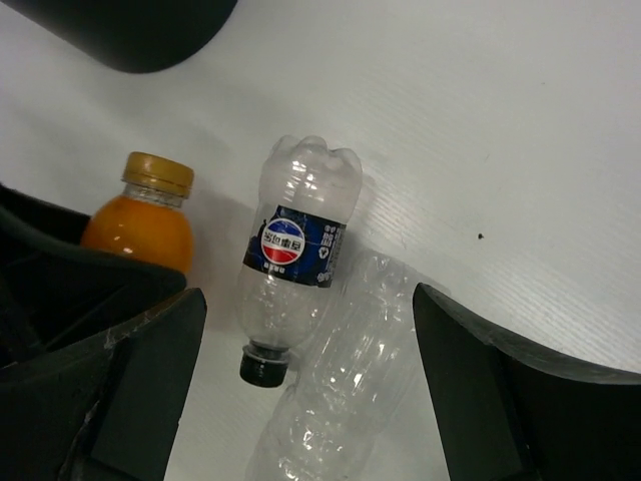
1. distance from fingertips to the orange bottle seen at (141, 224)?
approx. 0.128 m
